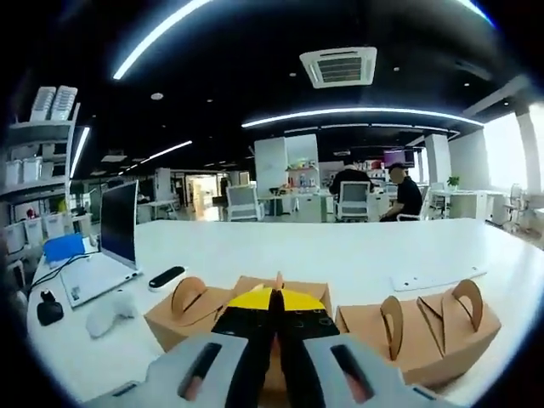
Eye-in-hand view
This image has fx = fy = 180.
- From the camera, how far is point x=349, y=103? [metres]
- Seen from the camera, point x=349, y=103 lies at a depth of 2.93 metres.
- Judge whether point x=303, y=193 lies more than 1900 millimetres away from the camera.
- Yes.
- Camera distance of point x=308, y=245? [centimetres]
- Point x=308, y=245 appears at a camera distance of 61 centimetres.
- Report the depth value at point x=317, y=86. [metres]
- From the lens, point x=317, y=86 is about 2.19 metres away.
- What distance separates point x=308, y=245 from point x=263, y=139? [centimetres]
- The straight-line distance between point x=308, y=245 and point x=263, y=139 is 472 centimetres.
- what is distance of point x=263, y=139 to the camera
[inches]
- The camera is separated from point x=263, y=139 by 191 inches.
